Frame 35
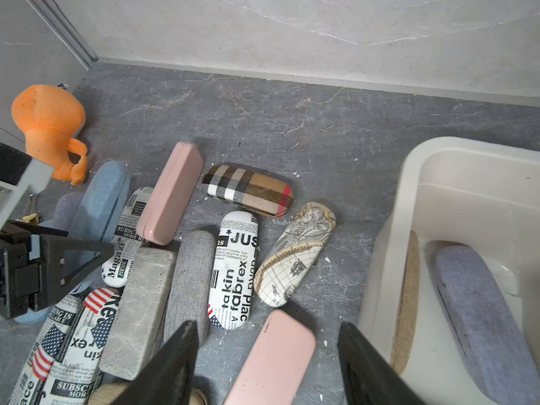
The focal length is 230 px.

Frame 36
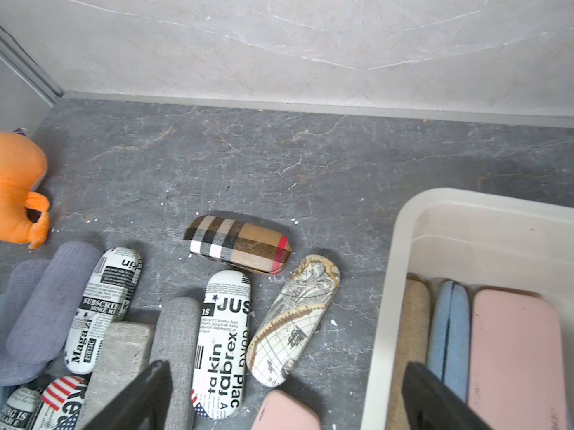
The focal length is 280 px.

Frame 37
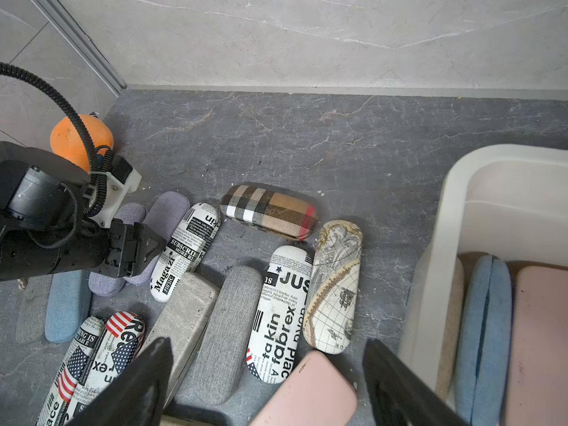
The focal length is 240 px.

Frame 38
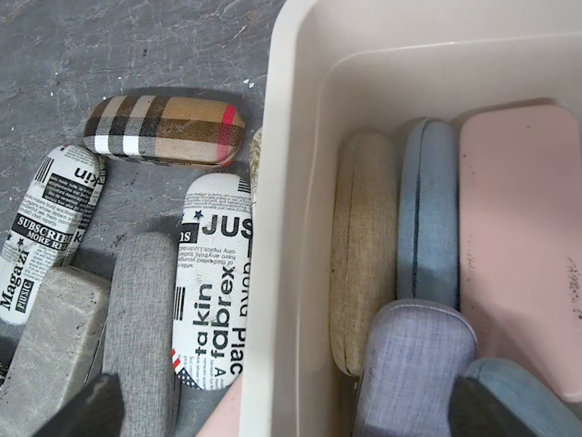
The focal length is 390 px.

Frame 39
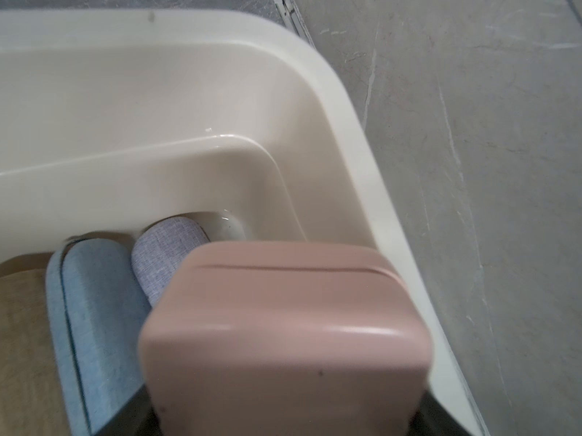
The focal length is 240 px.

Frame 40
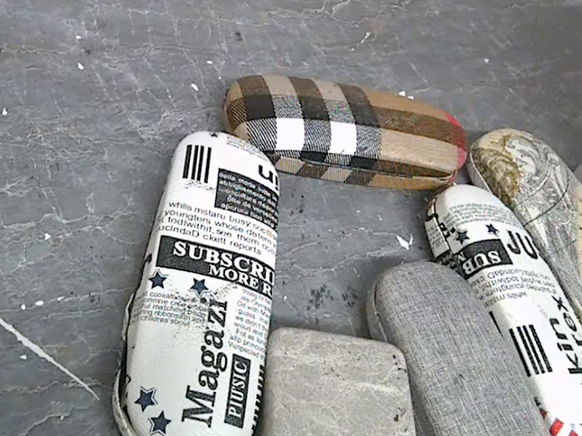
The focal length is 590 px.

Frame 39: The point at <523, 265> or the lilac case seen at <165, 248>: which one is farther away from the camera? the point at <523, 265>
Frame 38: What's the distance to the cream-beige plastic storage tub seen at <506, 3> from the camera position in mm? 180 mm
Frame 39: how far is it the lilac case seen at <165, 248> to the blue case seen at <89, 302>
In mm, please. 46 mm
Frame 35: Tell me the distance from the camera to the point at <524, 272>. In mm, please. 292 mm
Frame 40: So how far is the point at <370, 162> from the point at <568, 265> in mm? 125 mm
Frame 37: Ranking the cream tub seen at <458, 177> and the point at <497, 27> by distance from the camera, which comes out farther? the point at <497, 27>
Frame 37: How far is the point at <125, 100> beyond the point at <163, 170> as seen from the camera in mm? 146 mm
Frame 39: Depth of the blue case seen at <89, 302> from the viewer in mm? 135 mm
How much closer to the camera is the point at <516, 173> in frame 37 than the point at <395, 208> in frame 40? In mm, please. 201 mm
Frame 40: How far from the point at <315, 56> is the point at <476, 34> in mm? 175 mm
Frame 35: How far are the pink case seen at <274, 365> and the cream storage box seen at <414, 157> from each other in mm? 263 mm
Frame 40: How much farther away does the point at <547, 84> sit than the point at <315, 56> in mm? 92 mm
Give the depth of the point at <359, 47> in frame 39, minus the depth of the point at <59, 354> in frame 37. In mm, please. -57 mm
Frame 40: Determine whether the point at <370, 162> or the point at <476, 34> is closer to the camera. the point at <370, 162>
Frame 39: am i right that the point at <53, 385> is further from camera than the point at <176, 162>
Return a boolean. true
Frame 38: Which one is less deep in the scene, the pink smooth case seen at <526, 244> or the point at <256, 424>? the point at <256, 424>
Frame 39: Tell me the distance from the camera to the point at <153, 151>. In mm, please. 102 mm
